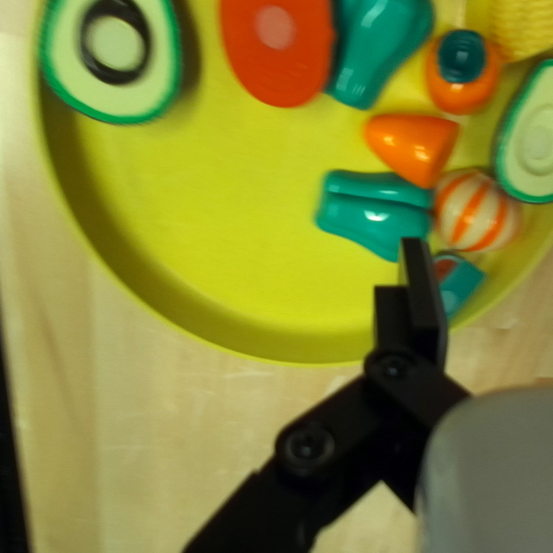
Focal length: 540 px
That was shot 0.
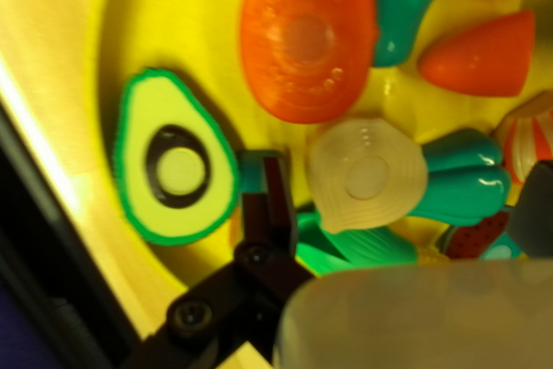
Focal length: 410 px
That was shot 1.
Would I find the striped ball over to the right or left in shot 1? right
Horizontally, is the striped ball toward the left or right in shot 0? right
